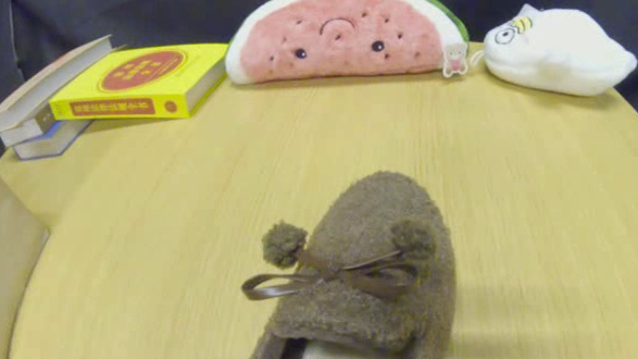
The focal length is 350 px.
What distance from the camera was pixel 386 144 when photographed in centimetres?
32.6

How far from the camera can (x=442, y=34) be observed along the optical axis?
370mm

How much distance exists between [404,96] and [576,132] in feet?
0.674

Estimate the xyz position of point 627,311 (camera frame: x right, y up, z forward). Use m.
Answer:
(0.208, -0.101, 0.154)

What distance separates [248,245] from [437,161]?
179 millimetres

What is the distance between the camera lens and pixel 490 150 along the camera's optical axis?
0.988 ft

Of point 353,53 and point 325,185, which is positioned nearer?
point 325,185

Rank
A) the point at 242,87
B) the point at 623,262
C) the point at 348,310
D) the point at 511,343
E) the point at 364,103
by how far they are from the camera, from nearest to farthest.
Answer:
the point at 348,310 → the point at 511,343 → the point at 623,262 → the point at 364,103 → the point at 242,87

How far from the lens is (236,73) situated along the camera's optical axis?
0.446 meters

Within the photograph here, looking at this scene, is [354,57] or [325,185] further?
[354,57]

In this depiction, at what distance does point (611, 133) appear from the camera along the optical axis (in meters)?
0.303

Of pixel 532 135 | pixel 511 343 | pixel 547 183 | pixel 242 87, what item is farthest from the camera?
pixel 242 87

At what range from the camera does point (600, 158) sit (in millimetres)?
273

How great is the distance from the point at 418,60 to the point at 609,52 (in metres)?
0.238

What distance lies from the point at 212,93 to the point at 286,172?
260mm

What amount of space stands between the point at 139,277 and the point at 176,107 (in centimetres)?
27.2

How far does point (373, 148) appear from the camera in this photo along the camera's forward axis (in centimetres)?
32.4

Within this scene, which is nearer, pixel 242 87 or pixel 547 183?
pixel 547 183

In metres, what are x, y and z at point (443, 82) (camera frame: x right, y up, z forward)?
(0.150, 0.147, 0.412)

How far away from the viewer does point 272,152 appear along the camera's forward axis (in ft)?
1.114

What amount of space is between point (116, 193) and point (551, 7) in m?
0.828

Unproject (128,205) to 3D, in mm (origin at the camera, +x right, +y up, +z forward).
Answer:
(-188, -20, 302)

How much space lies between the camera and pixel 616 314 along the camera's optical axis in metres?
0.154
